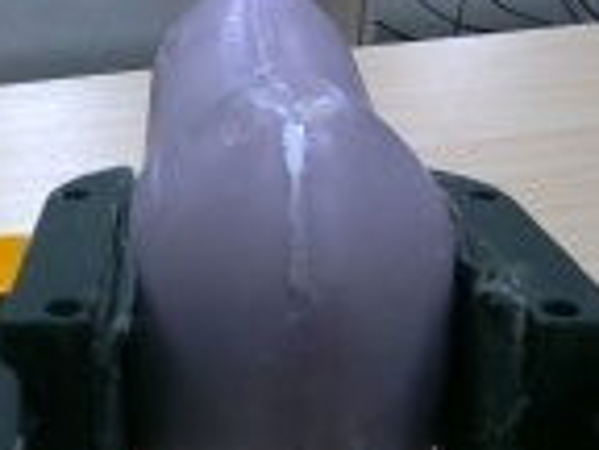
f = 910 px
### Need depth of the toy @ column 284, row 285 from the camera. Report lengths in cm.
About 7.4 centimetres.

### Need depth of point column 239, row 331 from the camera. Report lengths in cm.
About 7.6 centimetres.

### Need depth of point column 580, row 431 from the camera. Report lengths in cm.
About 7.9 centimetres.

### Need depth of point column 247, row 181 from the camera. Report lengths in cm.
About 7.7 centimetres.

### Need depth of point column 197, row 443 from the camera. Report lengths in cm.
About 8.1 centimetres.

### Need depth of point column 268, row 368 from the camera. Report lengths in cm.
About 7.6 centimetres.

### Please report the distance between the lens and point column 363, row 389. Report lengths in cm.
About 7.8 centimetres.

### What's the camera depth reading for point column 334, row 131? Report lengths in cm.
About 8.0 centimetres.

